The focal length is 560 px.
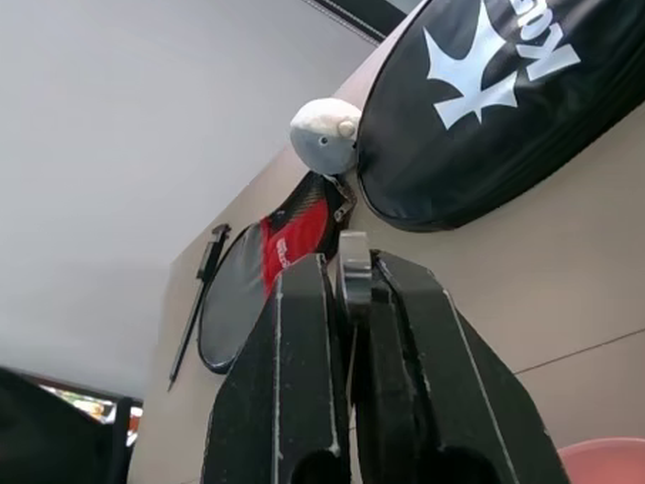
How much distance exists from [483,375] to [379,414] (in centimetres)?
1.3

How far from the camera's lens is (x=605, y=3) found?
284 mm

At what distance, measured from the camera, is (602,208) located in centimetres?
29.1

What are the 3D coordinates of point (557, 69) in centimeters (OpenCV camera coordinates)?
(12.3, -9.1, 29.9)

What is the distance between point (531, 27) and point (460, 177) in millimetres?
93

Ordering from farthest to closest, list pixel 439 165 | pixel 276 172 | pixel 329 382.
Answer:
pixel 276 172 > pixel 439 165 > pixel 329 382

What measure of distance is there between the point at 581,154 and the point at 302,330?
0.939 ft

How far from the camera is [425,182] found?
376 millimetres

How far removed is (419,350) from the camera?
0.068m

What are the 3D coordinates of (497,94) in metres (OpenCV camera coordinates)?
(0.102, -0.086, 0.333)

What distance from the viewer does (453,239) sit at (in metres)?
0.376

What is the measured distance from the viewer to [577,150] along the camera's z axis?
312mm

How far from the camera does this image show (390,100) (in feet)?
1.443

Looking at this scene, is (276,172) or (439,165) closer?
(439,165)

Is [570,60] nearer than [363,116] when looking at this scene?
Yes

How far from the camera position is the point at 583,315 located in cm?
28.1

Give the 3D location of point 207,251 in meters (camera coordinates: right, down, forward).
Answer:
(-0.155, 0.013, 0.746)

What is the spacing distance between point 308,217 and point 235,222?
236 millimetres

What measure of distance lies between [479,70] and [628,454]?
0.773 feet

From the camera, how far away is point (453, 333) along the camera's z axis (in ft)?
0.236

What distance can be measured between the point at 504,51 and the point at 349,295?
30.7 centimetres

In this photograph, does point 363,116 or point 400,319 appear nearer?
point 400,319

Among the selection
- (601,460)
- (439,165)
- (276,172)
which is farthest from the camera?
(276,172)
